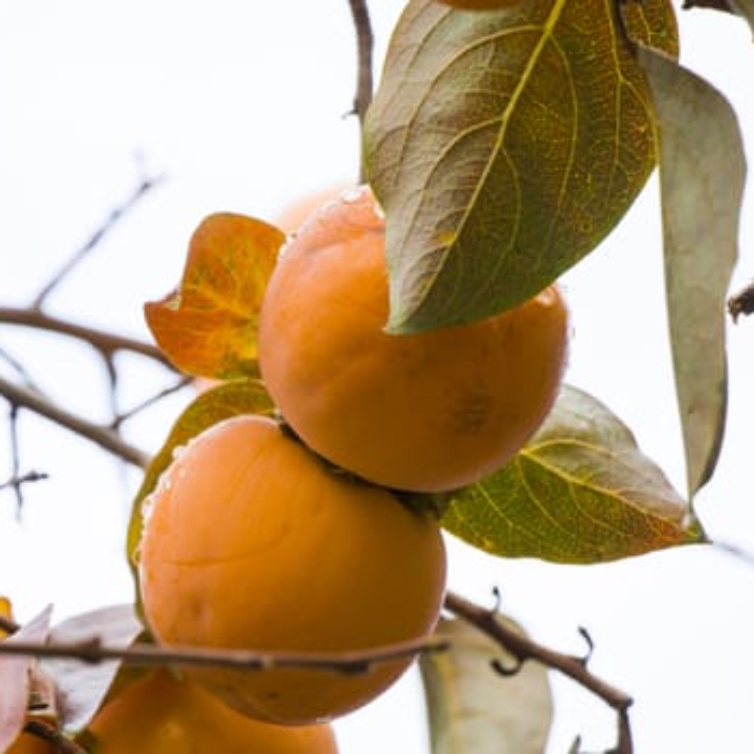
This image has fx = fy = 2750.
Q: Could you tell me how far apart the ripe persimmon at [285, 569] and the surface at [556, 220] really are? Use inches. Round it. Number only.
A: 4
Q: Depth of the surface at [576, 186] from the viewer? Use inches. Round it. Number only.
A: 27
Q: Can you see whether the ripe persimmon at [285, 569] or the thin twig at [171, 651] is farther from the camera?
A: ripe persimmon
